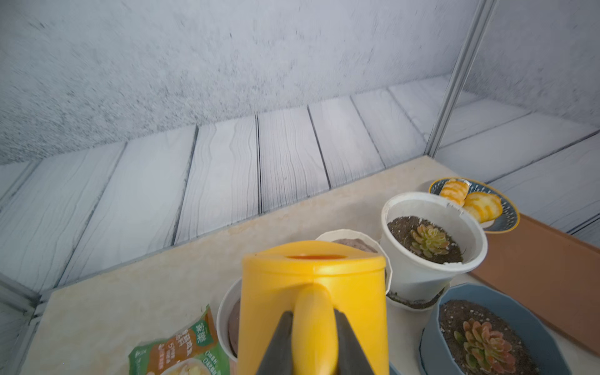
(1) Depth to the spot at pixel (186, 61), please. [cm]
Solution: 35.6 cm
(2) Any idea how far the spot at pixel (186, 61) is from the spot at pixel (158, 194)? [cm]
Solution: 25.5 cm
(3) What's the depth of the spot at pixel (287, 232) in this frame? [cm]
Solution: 53.5 cm
